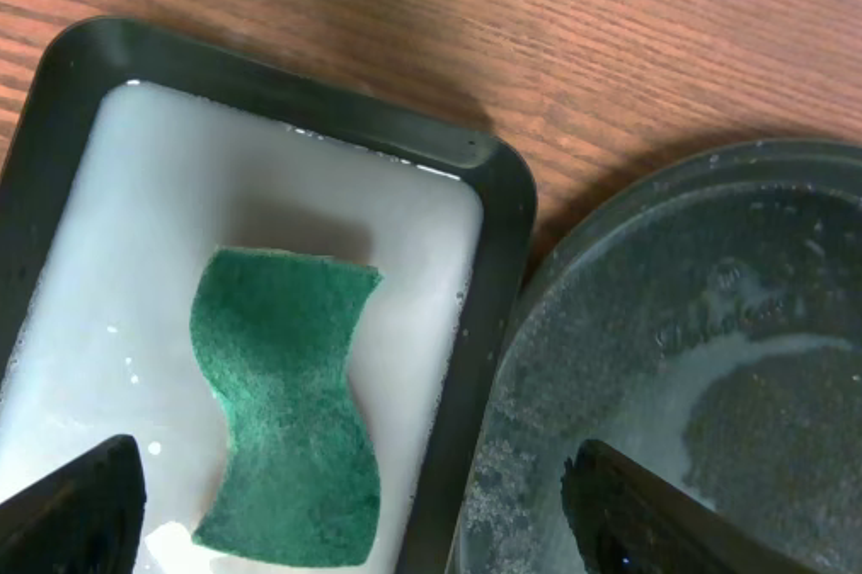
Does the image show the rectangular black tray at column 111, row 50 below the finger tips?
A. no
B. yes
A
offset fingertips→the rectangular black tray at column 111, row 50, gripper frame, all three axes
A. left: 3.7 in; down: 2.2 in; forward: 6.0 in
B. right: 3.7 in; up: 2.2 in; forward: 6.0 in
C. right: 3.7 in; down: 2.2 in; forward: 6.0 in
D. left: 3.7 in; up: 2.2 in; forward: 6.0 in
D
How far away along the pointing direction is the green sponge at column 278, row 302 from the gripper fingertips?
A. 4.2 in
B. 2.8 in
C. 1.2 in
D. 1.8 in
A
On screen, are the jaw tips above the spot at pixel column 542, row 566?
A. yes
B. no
A
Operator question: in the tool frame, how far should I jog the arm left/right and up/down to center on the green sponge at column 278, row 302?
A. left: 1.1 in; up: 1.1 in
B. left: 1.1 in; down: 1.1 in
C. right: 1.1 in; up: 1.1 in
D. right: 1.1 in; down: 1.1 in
B
